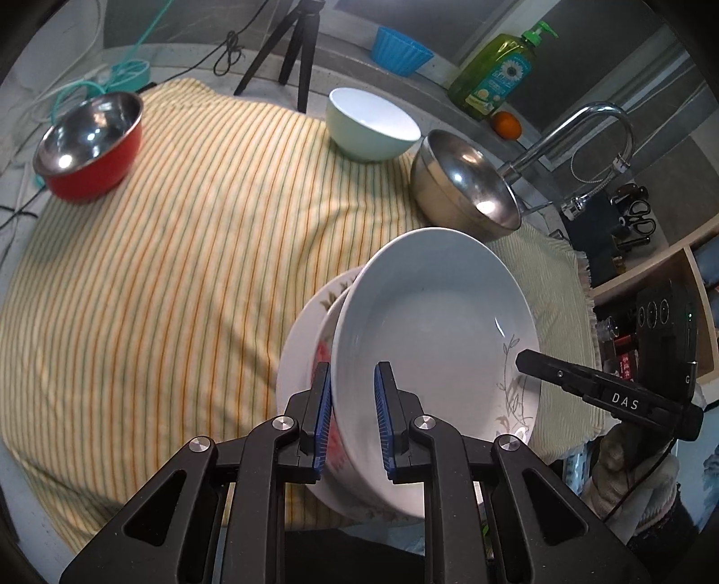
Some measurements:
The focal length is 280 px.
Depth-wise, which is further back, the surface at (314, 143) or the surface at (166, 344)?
The surface at (314, 143)

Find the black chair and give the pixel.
Not in the image

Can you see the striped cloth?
Yes

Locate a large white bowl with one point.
(431, 323)

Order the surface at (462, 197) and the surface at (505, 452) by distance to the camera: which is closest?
The surface at (505, 452)

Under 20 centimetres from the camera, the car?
Not in the image

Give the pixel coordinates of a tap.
(557, 134)

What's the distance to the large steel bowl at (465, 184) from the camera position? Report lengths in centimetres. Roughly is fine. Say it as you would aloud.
Thirty-one centimetres

